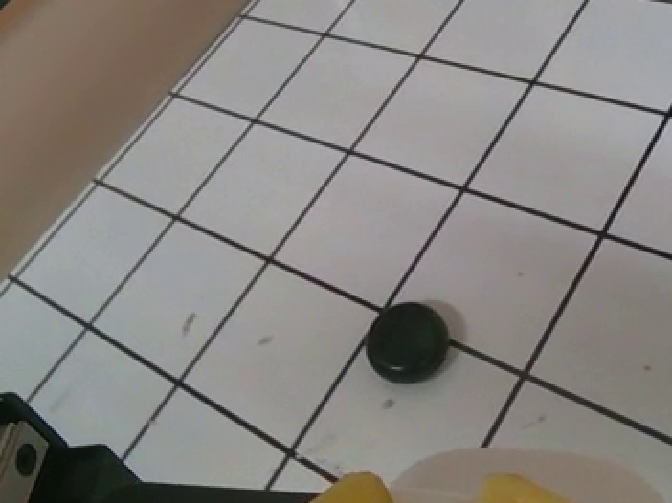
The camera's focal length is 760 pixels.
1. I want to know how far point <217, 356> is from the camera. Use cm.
49.9 centimetres
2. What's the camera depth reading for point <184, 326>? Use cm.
52.4 centimetres
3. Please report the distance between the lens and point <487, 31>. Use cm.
57.1 centimetres
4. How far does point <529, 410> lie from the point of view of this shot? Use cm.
39.9 centimetres
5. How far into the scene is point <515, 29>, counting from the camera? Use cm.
56.1 centimetres
